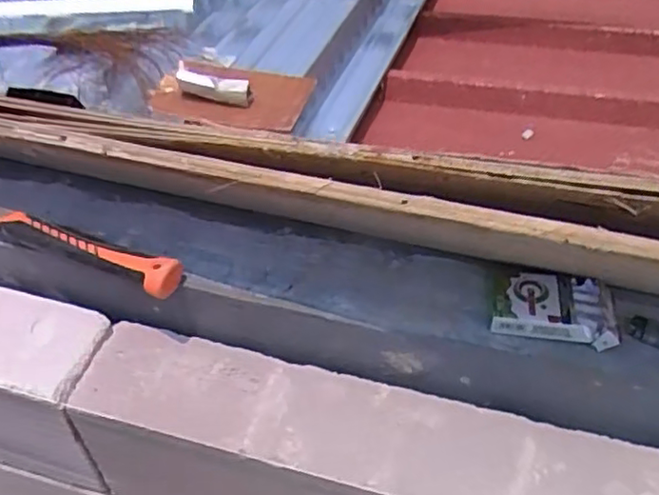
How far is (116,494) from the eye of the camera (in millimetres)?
680

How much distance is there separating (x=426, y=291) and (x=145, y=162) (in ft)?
0.872

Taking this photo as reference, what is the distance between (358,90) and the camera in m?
1.132

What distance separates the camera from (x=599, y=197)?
414 mm

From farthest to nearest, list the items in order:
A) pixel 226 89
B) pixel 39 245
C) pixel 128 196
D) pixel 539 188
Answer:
pixel 226 89 → pixel 128 196 → pixel 39 245 → pixel 539 188

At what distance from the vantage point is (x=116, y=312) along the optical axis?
615 millimetres

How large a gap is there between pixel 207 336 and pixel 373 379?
0.522 ft

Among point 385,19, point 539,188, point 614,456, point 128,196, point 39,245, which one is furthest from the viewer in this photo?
point 385,19

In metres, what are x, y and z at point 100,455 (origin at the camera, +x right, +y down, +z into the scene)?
(-0.222, 0.201, 0.621)

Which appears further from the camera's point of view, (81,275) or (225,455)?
(81,275)

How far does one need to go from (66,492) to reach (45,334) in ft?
0.738

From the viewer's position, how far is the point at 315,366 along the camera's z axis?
591 mm

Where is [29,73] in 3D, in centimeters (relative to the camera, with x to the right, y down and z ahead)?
(-52.0, -30.1, 111.2)

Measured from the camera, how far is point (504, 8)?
1.285m

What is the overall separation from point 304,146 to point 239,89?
488 mm

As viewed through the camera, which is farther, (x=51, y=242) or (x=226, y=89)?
(x=226, y=89)

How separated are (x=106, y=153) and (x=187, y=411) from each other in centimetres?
22.4

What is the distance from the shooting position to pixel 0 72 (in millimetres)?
1147

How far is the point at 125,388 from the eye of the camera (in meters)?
0.568

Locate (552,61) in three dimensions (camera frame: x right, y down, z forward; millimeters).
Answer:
(417, -347, 1197)

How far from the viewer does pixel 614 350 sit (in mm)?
530

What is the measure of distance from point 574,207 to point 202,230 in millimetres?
347
